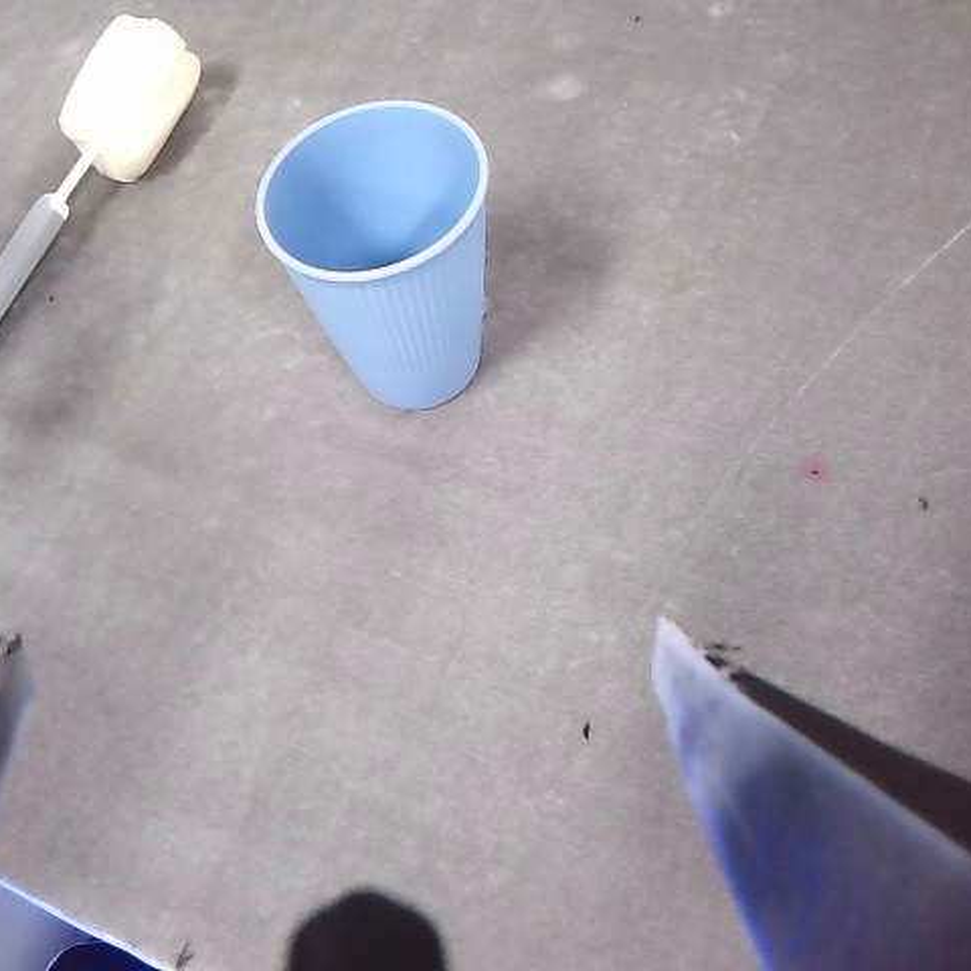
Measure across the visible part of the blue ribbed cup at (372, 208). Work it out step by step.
Physical size ~ 11.3 cm
Edge pixels: (372, 104), (372, 393)
Size in the image = 393 - 104 = 289 px
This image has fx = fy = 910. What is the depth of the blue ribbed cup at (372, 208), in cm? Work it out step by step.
Distance = focal length * physical size / size in the image = 910 * 11.3 / 289 = 35.6 cm
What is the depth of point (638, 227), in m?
0.415
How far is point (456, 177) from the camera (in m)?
0.336
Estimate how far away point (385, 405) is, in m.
0.404
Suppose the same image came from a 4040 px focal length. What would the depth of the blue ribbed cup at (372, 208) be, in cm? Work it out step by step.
Distance = focal length * physical size / size in the image = 4040 * 11.3 / 289 = 158.0 cm
